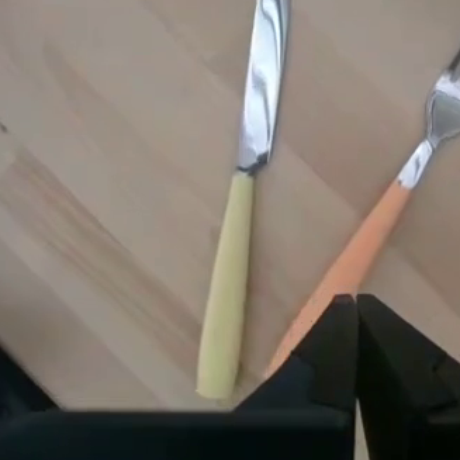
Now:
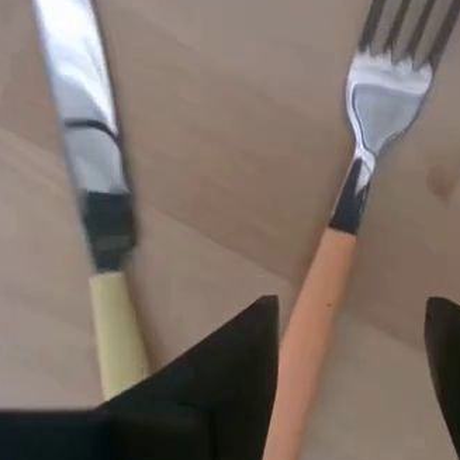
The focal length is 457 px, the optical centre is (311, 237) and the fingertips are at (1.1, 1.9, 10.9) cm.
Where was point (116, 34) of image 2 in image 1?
[295, 31]
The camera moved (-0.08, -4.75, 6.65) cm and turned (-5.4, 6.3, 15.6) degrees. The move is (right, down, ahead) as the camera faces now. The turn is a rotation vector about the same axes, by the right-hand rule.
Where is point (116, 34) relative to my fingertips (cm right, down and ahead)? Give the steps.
Match in image 1: (295, 31)
Lens distortion: small
Without the rotation = (295, 31) rotated by (5.4, -6.3, -15.6) degrees = (178, -7)
Parallax in x = 178 − 116 = 62 px
Pixels from centre = 178 − 311 = -133 px
Depth = (focal length × move right − pixels from centre × move ahead) ÷ parallax = (457 × (-0.08) − (-133) × 6.65) ÷ 62 = (-36.56 − (-884.45)) ÷ 62 = 847.89 ÷ 62 = 13.7 cm
Right of the camera = (x − centre x) × depth ÷ focal length = (116 − 311) × 13.7 ÷ 457 = -5.8 cm
Down from the camera = (y − centre y) × depth ÷ focal length = (34 − 237) × 13.7 ÷ 457 = -6.1 cm
From the fingertips = (right, down, depth) − fingertips = (-5.8, -6.1, 13.7) − (1.1, 1.9, 10.9) = (-6.9, -8.0, 2.8) cm
Is that point where the fingertips would close? no
